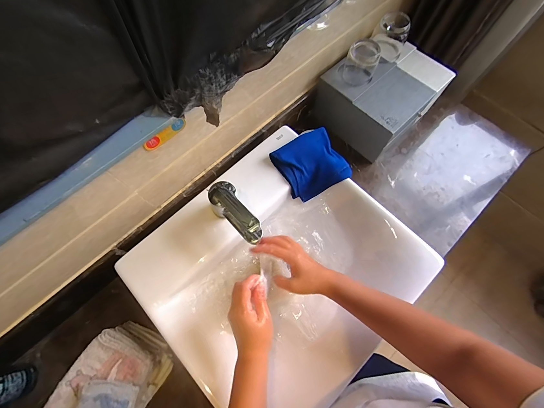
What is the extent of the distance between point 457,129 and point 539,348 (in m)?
1.279

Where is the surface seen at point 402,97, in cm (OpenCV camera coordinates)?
(31.6, -25.8, 62.3)

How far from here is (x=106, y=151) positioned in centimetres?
34.1

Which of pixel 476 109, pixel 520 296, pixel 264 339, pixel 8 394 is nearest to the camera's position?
pixel 264 339

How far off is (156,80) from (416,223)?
647 millimetres

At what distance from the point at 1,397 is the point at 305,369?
0.555 meters

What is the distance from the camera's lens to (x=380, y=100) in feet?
2.015

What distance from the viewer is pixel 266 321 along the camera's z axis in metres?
0.376

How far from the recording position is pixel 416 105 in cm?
60.4

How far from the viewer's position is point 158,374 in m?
0.510

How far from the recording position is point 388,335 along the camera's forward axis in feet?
1.232

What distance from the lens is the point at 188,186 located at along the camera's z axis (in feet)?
1.863

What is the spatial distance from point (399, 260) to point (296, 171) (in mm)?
267

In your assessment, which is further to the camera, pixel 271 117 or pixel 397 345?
pixel 271 117

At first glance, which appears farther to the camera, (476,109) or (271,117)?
(476,109)

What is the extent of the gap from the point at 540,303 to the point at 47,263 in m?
1.750

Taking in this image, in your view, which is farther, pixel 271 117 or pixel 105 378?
pixel 271 117

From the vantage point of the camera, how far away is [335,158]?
555mm

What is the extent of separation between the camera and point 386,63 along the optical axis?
658 mm

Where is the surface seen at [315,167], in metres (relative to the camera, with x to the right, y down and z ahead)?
(0.092, -0.078, 0.544)

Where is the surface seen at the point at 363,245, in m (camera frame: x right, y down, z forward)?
(0.185, 0.083, 0.517)

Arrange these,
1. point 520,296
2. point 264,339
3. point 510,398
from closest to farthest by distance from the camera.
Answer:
point 510,398, point 264,339, point 520,296

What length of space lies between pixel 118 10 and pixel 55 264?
429 mm
